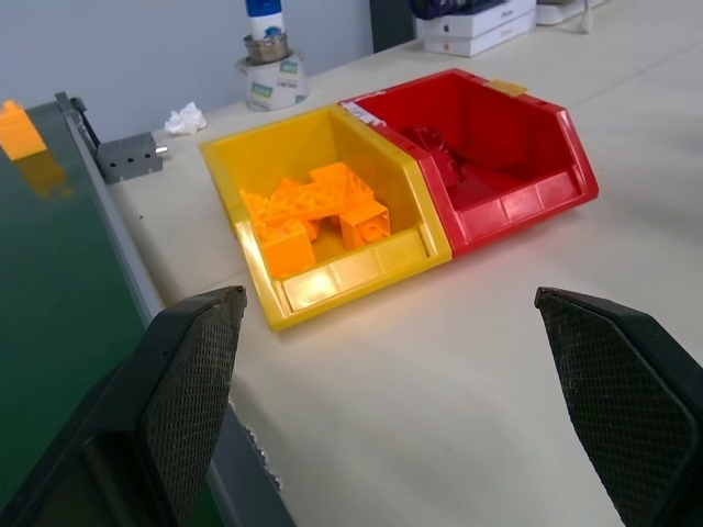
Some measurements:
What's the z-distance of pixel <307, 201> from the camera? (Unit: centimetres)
The camera sees pixel <307, 201> at a depth of 30.9 cm.
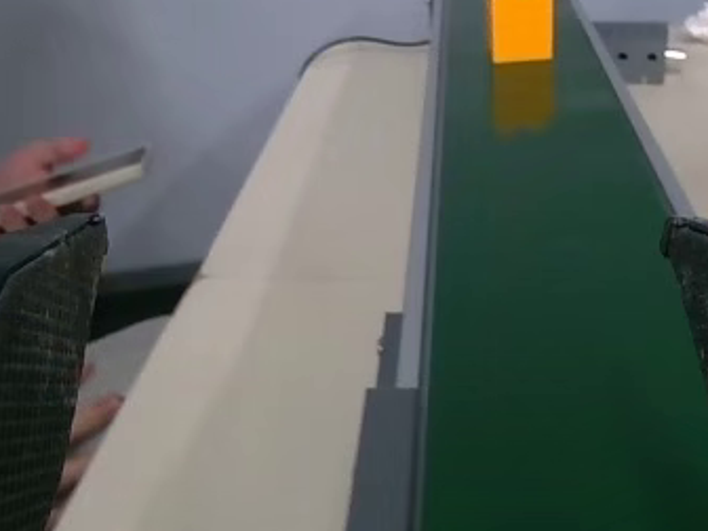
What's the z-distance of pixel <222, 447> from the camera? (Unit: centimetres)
The camera sees pixel <222, 447> at a depth of 31.2 cm.
